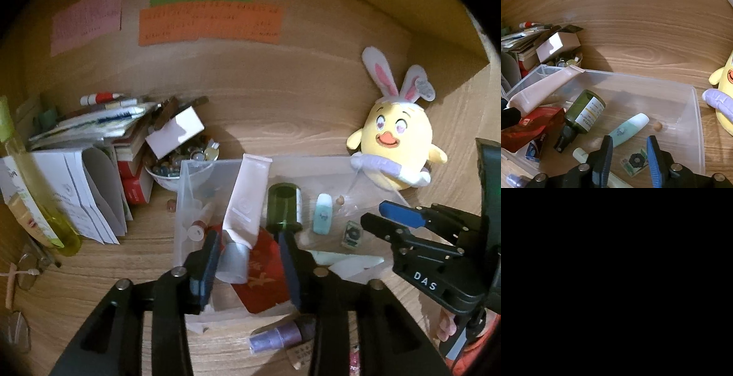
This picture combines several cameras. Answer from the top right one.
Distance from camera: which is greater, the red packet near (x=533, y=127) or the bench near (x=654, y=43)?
bench
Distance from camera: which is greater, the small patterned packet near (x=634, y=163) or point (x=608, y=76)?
point (x=608, y=76)
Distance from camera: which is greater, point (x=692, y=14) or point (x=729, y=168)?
point (x=692, y=14)
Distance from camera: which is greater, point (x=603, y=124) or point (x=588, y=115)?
point (x=603, y=124)
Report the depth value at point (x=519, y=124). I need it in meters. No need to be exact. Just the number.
0.15
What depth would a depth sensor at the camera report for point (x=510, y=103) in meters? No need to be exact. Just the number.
0.14
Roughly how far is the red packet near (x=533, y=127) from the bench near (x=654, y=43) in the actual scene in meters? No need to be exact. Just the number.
0.26
